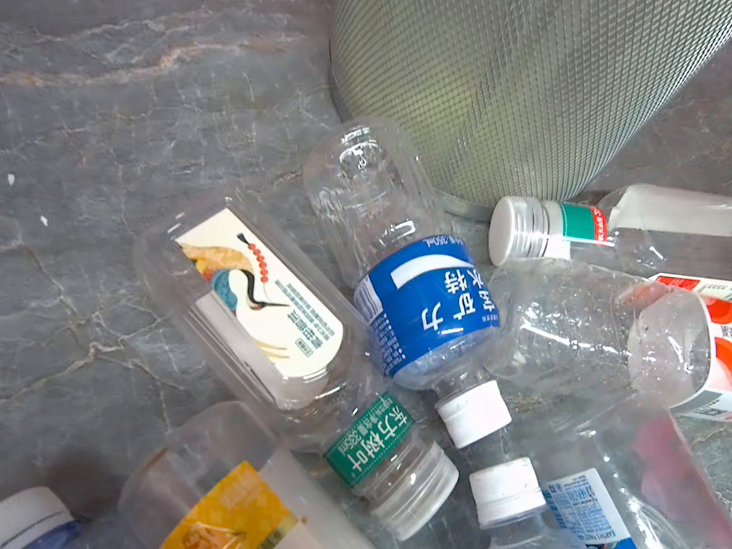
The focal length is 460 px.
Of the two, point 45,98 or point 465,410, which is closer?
point 465,410

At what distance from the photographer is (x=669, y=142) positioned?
382 millimetres

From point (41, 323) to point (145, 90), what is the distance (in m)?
0.15

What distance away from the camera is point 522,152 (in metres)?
0.26

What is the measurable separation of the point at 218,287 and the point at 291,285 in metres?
0.03

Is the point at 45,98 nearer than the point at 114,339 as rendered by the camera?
No

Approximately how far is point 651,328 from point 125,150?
303 mm

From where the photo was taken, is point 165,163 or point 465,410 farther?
point 165,163

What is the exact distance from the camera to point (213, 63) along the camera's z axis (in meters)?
0.33

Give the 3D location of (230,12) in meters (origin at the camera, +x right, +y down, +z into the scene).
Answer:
(-0.090, -0.167, 0.355)

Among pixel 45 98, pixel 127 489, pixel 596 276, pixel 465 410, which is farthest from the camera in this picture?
pixel 45 98

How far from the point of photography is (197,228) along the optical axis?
206 mm

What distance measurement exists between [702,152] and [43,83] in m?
0.48

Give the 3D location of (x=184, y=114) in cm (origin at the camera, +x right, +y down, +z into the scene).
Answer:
(-10.7, -8.8, 31.0)

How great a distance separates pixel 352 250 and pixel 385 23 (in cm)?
10.9

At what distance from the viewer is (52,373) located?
9.09 inches

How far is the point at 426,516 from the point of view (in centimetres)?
18.3

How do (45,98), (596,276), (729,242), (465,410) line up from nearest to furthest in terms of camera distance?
(465,410), (596,276), (729,242), (45,98)

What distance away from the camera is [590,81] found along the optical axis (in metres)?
0.21

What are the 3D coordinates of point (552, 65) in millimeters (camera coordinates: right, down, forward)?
(86, -88, 212)

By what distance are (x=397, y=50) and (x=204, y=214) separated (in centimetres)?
12.6

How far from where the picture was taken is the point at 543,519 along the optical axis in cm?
18.9

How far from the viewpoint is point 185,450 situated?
0.561 ft
